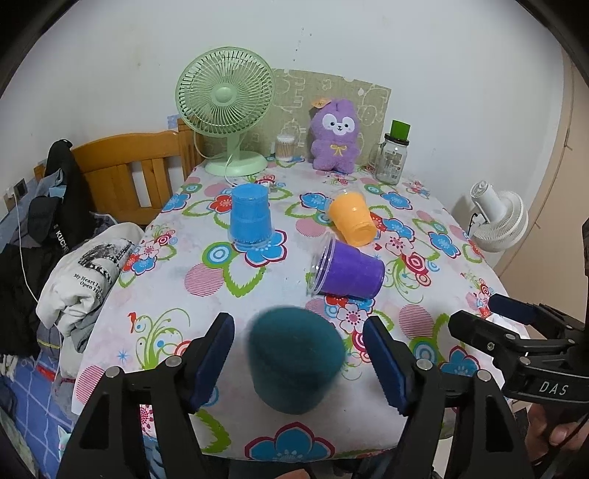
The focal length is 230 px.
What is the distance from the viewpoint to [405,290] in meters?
0.306

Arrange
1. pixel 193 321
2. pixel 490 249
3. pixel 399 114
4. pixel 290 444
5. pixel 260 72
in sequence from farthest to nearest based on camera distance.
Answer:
pixel 490 249, pixel 399 114, pixel 260 72, pixel 193 321, pixel 290 444

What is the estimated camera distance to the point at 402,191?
1.902 feet

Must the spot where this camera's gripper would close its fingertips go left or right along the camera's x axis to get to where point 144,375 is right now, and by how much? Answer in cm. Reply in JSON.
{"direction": "left", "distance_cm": 6.1}

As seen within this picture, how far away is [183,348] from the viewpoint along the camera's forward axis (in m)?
0.214

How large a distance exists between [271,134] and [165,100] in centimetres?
37.5

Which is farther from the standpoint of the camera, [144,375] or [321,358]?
[321,358]

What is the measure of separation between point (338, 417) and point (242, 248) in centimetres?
26.6

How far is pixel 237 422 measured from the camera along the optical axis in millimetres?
165

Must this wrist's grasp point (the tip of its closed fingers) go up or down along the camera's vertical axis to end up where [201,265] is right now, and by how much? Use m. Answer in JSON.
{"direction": "up", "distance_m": 0.023}

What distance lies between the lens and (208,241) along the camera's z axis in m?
0.348

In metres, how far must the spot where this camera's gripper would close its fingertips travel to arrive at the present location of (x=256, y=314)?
0.141

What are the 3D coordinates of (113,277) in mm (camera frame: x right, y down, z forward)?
(-420, 47, 395)

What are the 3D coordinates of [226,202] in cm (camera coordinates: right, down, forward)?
(-14.3, -11.0, 43.9)

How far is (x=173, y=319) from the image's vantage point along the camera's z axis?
0.238 meters

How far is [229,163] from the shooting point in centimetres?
54.7

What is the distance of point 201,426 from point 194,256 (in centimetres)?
23.8

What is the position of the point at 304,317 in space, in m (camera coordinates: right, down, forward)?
(0.005, 0.038, 0.138)

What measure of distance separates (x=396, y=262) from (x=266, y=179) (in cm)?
36.0

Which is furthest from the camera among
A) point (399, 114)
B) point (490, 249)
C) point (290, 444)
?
point (490, 249)

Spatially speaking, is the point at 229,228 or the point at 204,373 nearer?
the point at 204,373

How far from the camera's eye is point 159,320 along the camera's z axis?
233mm

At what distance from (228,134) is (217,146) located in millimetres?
209

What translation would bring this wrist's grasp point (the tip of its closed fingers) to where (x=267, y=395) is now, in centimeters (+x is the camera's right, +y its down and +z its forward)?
(-2.2, 7.4, 2.2)

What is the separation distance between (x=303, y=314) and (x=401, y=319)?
19.1 cm

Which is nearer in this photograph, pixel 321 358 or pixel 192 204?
pixel 321 358

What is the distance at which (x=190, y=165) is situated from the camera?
0.621m
